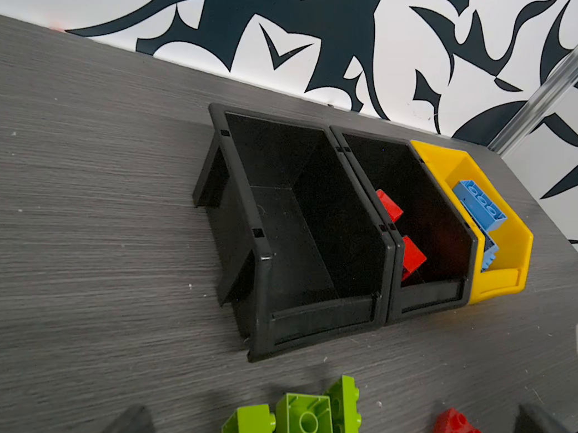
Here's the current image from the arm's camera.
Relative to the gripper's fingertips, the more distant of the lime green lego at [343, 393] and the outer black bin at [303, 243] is the outer black bin.
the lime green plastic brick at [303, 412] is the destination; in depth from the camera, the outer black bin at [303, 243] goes closer
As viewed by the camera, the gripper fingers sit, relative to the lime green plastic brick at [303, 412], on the right.
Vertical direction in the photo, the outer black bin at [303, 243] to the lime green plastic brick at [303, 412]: down.
